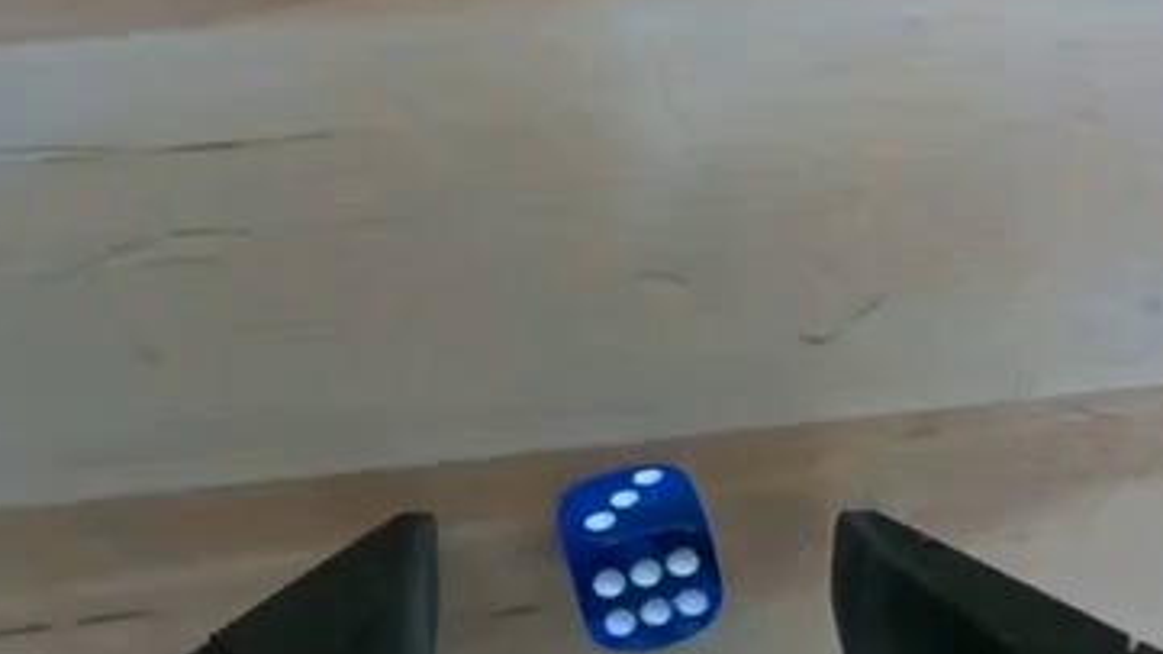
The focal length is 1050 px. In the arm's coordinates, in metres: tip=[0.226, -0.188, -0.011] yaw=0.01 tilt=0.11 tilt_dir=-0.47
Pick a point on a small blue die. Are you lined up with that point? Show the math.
Small blue die: pixel (629, 517)
Going straight down, the gripper lands at: (647, 549)
Offset right in the image ≈ -0.003 m
Offset up in the image ≈ 0.007 m
Image right, in the arm's axes = (cos(yaw), sin(yaw)) = (cos(0.01), sin(0.01)) = (1.000, 0.010)
Image up, in the arm's axes = (-sin(yaw), cos(yaw)) = (-0.010, 1.000)
Move = offset right × image right + offset up × image up = -0.003 × (1.000, 0.010) + 0.007 × (-0.010, 1.000) = (-0.003, 0.007) m
New position = tip + move = (0.226, -0.188) + (-0.003, 0.007) = (0.223, -0.181) m
Length of the move = √((-0.003)² + 0.007²) = 0.008 m
Lined up (within 0.02 m)? 0.008 < 0.02, so yes
